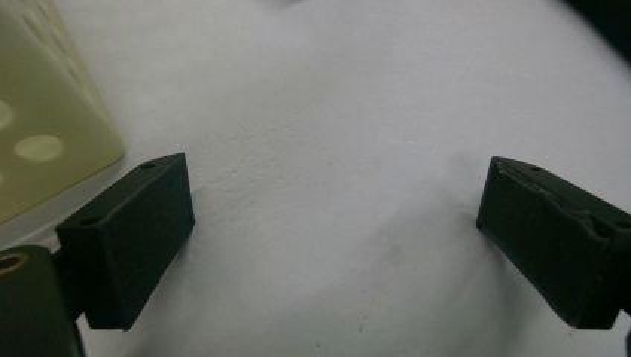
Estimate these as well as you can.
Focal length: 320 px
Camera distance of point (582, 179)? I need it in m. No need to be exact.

0.11 m

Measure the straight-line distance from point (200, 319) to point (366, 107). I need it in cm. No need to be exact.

9 cm

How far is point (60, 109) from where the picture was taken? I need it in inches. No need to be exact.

3 in

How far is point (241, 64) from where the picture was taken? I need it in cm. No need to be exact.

12 cm

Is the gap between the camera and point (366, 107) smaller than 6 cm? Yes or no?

No

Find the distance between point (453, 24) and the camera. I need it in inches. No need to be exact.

5 in

